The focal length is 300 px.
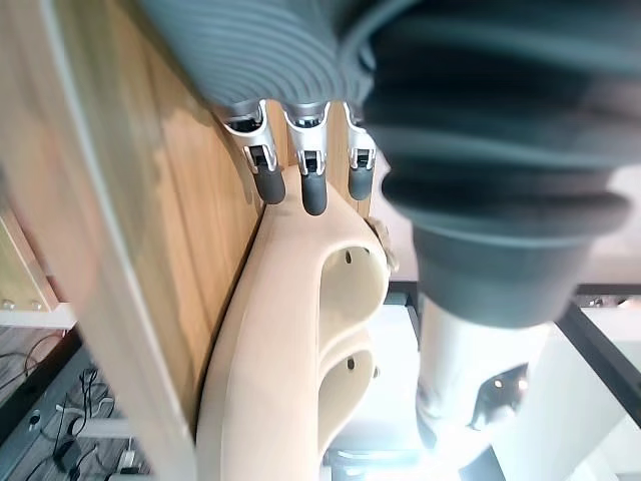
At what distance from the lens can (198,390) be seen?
0.076 m

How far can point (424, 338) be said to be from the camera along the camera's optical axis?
79 millimetres

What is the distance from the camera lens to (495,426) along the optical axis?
0.255 feet

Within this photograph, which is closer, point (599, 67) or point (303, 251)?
point (599, 67)

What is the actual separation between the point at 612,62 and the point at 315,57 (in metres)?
0.044

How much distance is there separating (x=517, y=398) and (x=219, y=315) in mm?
82

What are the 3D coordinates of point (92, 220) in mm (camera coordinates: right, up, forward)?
(-35, 4, 44)

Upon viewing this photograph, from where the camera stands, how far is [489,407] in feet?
0.244

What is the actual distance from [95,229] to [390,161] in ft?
0.167

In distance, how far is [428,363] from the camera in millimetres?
81

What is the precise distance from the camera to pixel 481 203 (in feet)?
0.160

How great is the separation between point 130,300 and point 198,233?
2.2cm

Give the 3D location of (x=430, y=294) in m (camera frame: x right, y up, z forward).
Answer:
(0.023, -0.010, 0.068)

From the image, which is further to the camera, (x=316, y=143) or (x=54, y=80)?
(x=316, y=143)

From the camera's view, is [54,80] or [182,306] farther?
[182,306]

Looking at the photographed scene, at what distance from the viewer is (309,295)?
10.8 cm

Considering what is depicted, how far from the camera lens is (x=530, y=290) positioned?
0.053m

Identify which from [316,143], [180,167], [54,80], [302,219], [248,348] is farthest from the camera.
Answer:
[302,219]

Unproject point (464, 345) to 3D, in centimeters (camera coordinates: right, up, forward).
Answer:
(3.1, -2.2, 6.8)

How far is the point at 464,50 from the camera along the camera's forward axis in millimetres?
41

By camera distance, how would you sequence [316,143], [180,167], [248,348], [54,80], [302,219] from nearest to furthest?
[54,80], [180,167], [248,348], [316,143], [302,219]

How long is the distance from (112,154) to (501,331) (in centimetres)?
7.4

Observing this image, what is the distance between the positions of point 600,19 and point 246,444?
9.7cm
